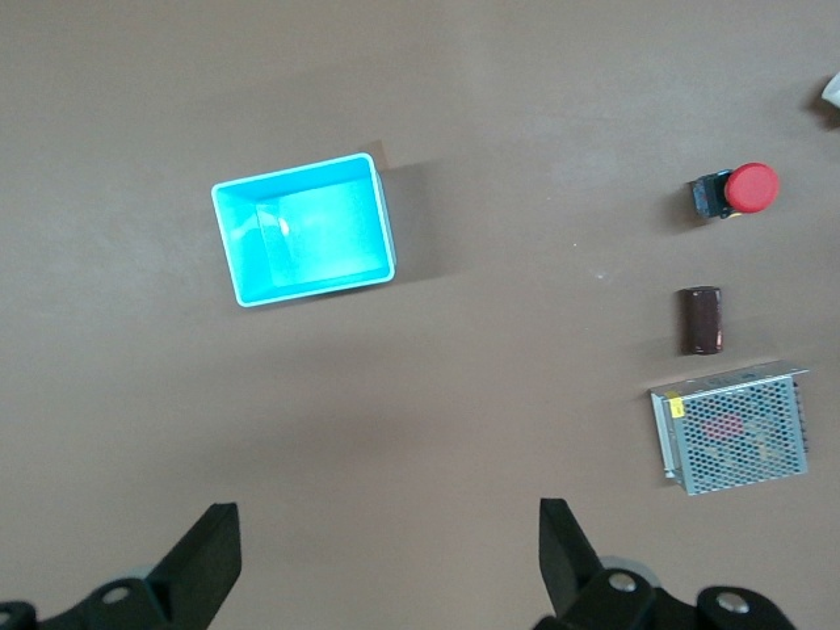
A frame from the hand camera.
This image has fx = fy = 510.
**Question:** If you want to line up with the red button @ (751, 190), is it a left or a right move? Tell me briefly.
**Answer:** My answer: right.

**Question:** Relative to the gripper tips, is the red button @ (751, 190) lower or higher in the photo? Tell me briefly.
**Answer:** In the photo, the red button @ (751, 190) appears higher than the gripper tips.

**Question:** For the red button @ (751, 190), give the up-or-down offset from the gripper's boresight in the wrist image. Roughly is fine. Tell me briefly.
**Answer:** A correction of 144mm up.

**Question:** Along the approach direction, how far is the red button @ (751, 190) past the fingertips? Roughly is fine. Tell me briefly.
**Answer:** 249mm ahead.

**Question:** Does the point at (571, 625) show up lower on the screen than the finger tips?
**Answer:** Yes.

